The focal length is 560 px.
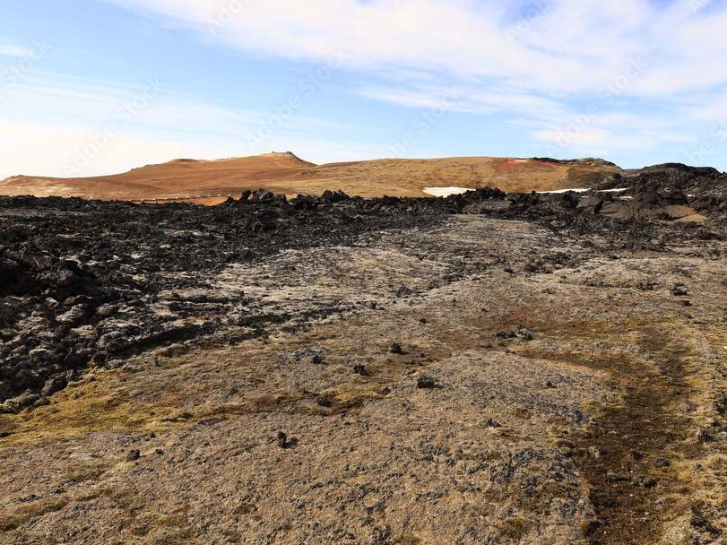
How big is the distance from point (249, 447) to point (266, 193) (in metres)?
29.4

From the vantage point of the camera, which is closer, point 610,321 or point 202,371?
point 202,371

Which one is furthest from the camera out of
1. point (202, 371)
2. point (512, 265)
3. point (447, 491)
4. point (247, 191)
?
point (247, 191)

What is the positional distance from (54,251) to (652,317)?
18.1 meters

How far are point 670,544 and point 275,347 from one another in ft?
28.5

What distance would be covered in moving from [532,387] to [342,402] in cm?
374

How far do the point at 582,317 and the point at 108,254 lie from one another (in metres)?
14.9

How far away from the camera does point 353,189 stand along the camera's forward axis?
54.2m

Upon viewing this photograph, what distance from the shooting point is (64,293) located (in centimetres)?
1408

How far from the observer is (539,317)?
1629cm

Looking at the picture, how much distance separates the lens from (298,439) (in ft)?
28.5

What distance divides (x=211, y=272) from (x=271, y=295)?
9.75 ft

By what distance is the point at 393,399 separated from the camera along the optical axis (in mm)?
10224

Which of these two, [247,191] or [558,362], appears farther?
[247,191]

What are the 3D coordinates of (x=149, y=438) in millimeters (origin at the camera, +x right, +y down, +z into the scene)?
(-3399, 2637, 8800)

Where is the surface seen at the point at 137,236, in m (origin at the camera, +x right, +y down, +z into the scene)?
(-8.95, -1.43, 22.05)

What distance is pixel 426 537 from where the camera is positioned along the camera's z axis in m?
6.53

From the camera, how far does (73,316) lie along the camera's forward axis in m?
13.1

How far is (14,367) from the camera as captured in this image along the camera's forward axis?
11.0 metres

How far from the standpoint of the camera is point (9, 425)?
9675 millimetres

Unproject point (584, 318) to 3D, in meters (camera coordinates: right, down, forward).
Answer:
(6.25, 1.31, 16.05)

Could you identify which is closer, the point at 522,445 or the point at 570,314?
the point at 522,445

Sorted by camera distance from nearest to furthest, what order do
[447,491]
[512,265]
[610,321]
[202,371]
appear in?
[447,491] → [202,371] → [610,321] → [512,265]
